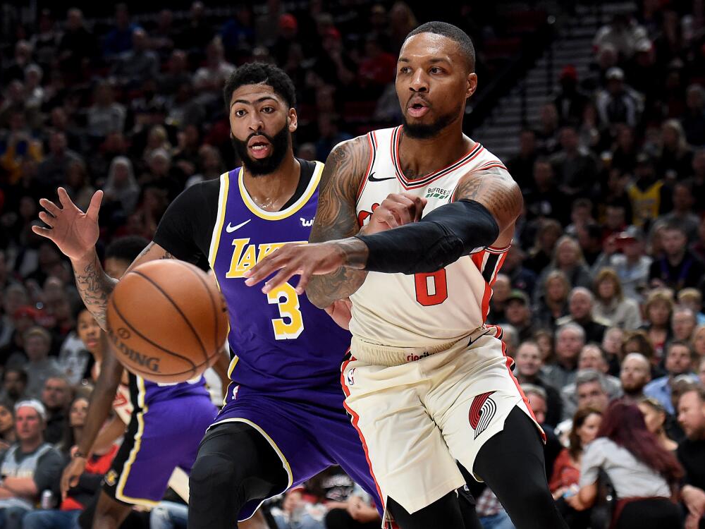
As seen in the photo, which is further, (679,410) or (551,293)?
(551,293)

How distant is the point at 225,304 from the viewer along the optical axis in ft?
14.4

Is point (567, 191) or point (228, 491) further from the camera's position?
point (567, 191)

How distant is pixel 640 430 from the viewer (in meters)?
6.88

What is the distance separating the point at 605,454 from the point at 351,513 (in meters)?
1.81

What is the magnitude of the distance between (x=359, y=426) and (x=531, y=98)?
1076 centimetres

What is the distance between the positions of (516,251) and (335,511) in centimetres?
361

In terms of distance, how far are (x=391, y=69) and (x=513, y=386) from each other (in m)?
10.6

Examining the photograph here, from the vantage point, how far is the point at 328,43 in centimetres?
1441

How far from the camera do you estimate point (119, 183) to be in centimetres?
1321

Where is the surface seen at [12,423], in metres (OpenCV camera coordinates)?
(-2.88, 1.35, 9.31)

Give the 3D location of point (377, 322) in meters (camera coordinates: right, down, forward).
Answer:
(0.09, 0.21, 3.92)

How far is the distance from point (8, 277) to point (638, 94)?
7.40 metres

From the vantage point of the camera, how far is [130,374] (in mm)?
5941

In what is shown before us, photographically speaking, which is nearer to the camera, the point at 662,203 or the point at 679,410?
the point at 679,410

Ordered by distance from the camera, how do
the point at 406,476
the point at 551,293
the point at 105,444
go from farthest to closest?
the point at 551,293, the point at 105,444, the point at 406,476

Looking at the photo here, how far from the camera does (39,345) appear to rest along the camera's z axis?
34.4ft

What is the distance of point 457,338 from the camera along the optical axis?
3864 mm

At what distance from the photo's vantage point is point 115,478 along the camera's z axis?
5.63 m

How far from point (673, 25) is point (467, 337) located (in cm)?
977

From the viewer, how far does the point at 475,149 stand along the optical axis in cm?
397

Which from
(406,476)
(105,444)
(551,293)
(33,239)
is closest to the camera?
(406,476)

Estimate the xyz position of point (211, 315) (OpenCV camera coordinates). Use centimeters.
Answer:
(-53, 19, 413)
